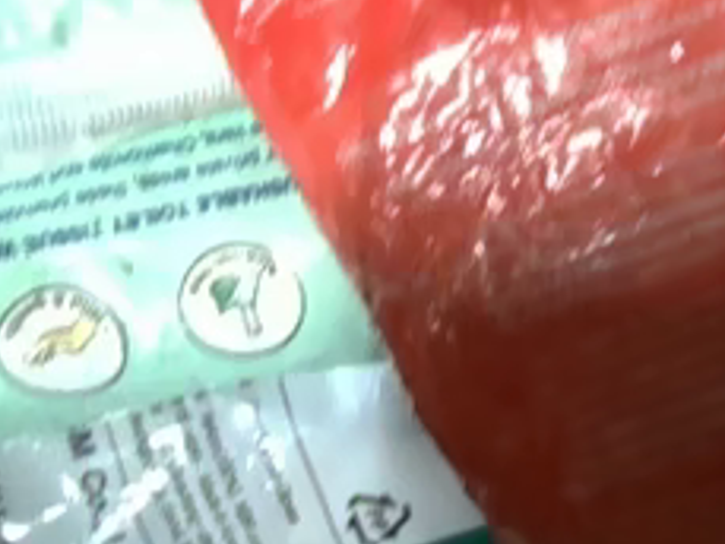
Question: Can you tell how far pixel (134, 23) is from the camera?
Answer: about 11.0 cm

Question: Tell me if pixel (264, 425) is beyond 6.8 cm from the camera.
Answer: yes

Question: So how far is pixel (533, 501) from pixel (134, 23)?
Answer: about 6.2 cm

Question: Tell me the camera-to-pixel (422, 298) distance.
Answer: about 8.8 cm

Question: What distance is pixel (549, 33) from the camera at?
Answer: about 7.9 cm

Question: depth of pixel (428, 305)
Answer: about 8.8 cm

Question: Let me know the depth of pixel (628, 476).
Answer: about 8.8 cm

